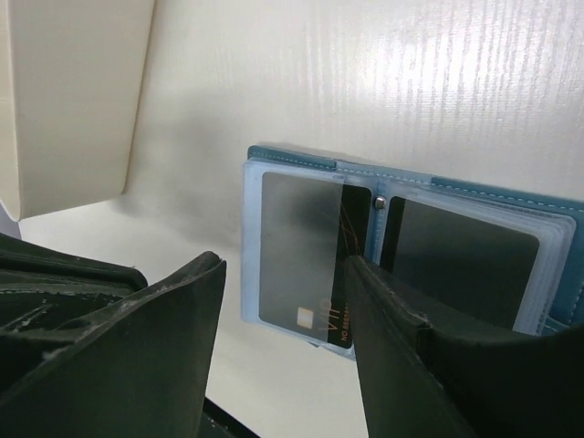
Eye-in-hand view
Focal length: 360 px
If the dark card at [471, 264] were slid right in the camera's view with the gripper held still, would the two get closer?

no

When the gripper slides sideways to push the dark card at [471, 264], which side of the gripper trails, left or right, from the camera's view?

left

